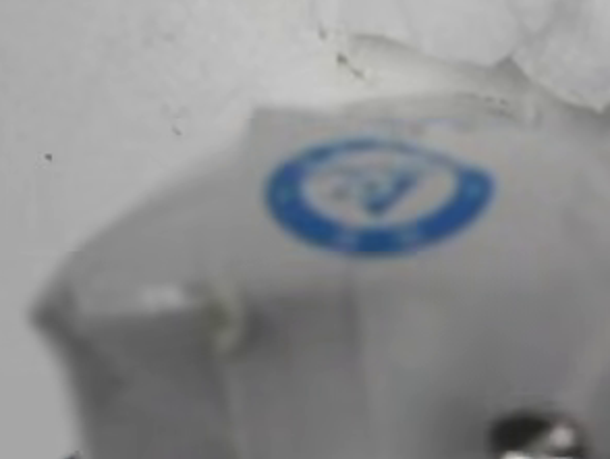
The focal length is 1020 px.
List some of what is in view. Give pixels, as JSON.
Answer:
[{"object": "milk", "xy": [378, 322]}]

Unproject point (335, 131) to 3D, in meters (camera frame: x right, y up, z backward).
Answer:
(0.005, 0.015, -0.158)

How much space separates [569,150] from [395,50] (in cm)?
3.1

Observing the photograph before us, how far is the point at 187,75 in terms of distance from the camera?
15.9 centimetres

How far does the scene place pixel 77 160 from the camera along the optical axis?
0.165 m

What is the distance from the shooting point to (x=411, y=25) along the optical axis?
0.432 feet

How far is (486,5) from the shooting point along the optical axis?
0.127 metres

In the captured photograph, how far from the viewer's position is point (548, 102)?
15.0cm

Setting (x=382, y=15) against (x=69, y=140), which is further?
(x=69, y=140)

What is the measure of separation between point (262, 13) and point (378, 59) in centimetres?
1.9

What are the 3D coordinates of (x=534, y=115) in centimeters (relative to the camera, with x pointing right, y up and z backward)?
(3.5, 1.7, -15.1)

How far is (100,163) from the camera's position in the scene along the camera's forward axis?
0.539 feet

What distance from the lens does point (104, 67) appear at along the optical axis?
0.529 ft

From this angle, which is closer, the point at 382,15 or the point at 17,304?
the point at 382,15

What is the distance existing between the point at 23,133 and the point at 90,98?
0.040ft

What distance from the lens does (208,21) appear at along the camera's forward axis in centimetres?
15.7

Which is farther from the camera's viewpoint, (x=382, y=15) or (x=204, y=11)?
(x=204, y=11)

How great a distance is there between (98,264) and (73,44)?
0.034 m
